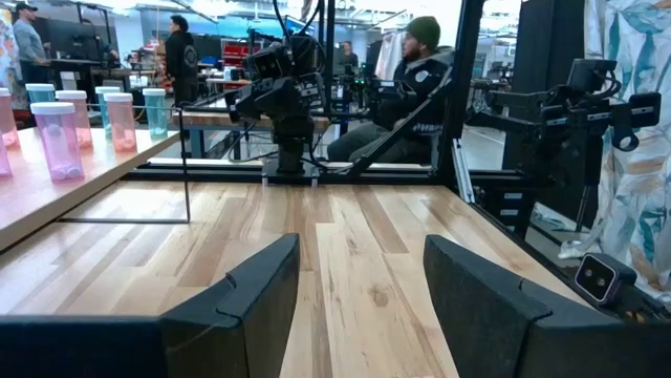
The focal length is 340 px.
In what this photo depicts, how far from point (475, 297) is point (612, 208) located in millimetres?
2698

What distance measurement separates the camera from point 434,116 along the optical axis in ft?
2.53

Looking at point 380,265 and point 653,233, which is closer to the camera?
point 380,265

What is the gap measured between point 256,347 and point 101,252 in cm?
49.3

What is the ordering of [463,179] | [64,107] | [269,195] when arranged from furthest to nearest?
[463,179] > [269,195] > [64,107]

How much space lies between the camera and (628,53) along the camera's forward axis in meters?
1.94

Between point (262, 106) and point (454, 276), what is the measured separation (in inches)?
23.35

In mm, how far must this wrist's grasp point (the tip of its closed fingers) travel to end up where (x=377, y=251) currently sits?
397

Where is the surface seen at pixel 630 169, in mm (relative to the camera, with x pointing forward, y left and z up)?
(1993, -1737, 134)

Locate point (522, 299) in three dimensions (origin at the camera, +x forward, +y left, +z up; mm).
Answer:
(65, -36, -21)

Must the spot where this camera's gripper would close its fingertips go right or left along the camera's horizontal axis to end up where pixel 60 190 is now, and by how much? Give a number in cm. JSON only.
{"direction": "left", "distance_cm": 22.6}

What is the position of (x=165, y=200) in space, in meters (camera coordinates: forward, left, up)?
(0.631, 0.323, -0.015)

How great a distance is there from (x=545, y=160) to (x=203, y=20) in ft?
12.53

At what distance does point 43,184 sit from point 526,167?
0.91m

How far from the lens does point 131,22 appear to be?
11.823 feet

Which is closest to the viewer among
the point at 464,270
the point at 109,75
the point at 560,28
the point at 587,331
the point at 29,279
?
the point at 587,331

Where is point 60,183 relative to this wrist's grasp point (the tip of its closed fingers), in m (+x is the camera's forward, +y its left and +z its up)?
(0.166, 0.239, 0.026)

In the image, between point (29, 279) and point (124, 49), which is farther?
point (124, 49)

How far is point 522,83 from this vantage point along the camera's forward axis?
2.65 metres

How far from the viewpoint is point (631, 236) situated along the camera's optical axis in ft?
6.67

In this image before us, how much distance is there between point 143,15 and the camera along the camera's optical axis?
3.60 metres

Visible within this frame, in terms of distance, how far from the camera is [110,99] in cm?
35.8

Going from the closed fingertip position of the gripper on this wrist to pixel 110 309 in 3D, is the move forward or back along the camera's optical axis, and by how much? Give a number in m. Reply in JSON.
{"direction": "forward", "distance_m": 0.241}

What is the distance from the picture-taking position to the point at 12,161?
1.052 ft

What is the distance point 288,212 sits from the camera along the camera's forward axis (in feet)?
2.00

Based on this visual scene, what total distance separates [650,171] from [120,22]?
4725 mm

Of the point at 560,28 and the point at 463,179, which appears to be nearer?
the point at 463,179
